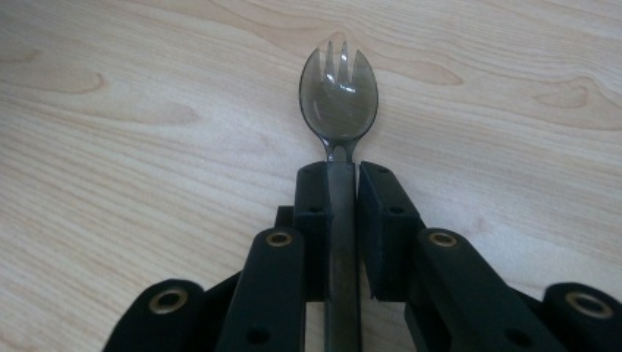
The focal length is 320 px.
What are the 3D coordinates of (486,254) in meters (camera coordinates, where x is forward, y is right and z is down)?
(0.107, 0.059, 0.026)

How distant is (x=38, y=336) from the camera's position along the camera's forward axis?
103mm

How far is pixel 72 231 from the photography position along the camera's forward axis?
11.7cm

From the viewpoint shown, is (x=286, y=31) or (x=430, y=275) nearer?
(x=430, y=275)

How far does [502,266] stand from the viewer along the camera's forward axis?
105 millimetres

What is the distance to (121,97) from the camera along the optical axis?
0.462ft

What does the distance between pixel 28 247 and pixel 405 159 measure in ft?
0.469

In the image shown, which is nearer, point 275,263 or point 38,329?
point 275,263

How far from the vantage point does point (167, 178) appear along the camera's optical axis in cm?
12.4

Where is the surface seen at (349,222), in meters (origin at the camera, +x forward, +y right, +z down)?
(0.091, 0.011, 0.013)

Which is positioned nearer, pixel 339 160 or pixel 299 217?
pixel 299 217

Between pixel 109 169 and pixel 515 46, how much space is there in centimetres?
18.2

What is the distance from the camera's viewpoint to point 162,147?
0.425 feet

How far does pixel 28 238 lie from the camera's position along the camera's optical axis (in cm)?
11.7

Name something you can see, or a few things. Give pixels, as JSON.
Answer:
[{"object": "smoky clear plastic spork", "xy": [338, 94]}]

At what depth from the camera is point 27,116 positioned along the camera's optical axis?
139mm

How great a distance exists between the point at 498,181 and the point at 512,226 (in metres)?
0.017
